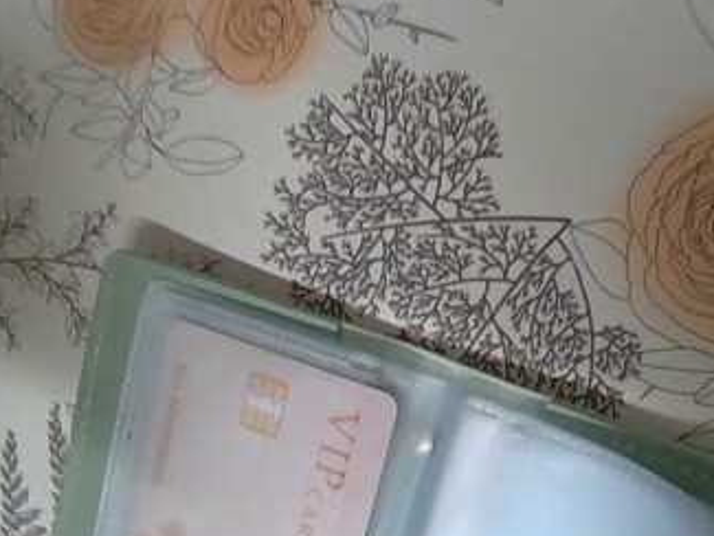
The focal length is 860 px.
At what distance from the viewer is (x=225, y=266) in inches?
7.35

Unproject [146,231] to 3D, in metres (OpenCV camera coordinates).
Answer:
(-0.048, -0.008, 0.197)

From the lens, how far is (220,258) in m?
0.187

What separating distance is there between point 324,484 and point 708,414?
0.243ft

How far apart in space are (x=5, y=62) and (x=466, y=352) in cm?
14.1

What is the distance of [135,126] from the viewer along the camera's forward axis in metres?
0.200

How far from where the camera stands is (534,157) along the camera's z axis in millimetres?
156

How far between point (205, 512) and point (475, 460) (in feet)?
0.194

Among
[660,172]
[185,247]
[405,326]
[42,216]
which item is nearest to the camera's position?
[660,172]

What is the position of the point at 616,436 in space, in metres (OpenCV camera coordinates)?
(0.045, 0.029, 0.146)

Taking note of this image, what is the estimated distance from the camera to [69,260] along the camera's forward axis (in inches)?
8.20

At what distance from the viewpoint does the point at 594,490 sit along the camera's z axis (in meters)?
0.147

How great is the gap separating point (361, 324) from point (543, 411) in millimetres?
40

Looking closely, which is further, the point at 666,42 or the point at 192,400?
the point at 192,400

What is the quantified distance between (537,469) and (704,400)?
3.1 cm

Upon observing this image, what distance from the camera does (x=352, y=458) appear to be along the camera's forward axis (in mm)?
168

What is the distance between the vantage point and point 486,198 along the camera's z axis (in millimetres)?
160

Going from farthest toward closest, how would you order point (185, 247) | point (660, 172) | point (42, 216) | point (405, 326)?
point (42, 216)
point (185, 247)
point (405, 326)
point (660, 172)

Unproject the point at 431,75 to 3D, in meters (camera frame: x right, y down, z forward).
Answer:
(0.014, -0.036, 0.166)

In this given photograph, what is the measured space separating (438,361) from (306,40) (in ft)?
0.232

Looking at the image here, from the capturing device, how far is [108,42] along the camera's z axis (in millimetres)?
205

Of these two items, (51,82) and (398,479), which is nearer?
(398,479)
